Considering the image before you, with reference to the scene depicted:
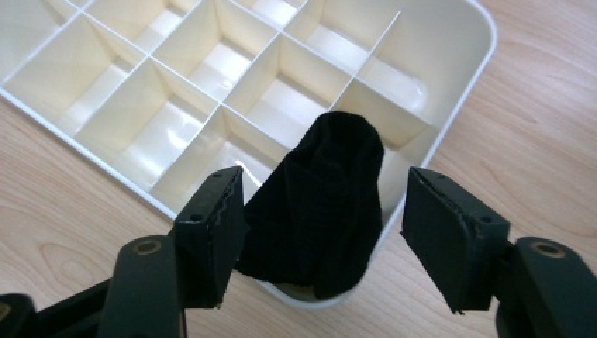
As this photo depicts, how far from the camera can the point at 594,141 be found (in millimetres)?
247

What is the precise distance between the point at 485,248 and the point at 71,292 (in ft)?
0.796

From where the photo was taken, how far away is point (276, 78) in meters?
0.244

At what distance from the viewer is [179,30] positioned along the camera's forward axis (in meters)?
0.203

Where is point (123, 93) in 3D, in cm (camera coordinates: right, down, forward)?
(-10.9, -4.7, 19.1)

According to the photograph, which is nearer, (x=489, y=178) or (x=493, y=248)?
(x=493, y=248)

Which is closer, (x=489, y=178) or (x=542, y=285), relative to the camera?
(x=542, y=285)

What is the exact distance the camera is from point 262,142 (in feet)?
0.671

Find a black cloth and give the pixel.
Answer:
(320,211)

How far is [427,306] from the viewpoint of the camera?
0.689ft

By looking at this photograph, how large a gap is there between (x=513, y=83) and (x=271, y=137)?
218mm

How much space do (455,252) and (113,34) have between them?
22.7 cm

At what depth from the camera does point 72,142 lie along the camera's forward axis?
14.6cm

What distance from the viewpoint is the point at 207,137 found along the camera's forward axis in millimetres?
195

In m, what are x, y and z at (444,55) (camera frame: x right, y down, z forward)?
(0.103, -0.080, 0.215)

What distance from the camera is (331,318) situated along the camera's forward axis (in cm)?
20.5

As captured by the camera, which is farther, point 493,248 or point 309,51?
point 309,51

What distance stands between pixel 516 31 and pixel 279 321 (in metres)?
0.313
